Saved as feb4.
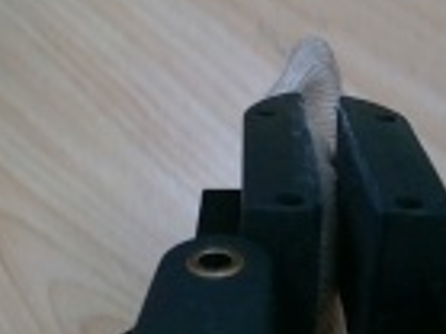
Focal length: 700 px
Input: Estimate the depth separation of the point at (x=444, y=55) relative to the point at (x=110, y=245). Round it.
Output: about 4 cm
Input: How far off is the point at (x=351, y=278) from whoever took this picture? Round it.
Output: about 9 cm
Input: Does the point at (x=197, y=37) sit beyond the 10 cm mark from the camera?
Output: yes
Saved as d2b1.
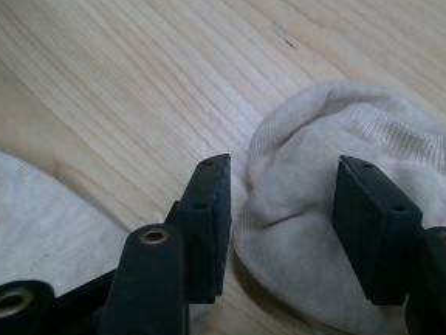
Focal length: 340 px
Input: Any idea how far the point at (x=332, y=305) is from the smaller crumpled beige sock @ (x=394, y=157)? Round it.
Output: about 5 cm
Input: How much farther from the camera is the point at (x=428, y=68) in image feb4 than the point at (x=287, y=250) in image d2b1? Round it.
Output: 15 cm
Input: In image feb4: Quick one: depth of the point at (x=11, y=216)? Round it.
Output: about 20 cm
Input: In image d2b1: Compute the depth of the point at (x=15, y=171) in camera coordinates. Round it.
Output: about 12 cm
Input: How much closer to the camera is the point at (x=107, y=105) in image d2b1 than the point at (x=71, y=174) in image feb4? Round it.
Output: 7 cm
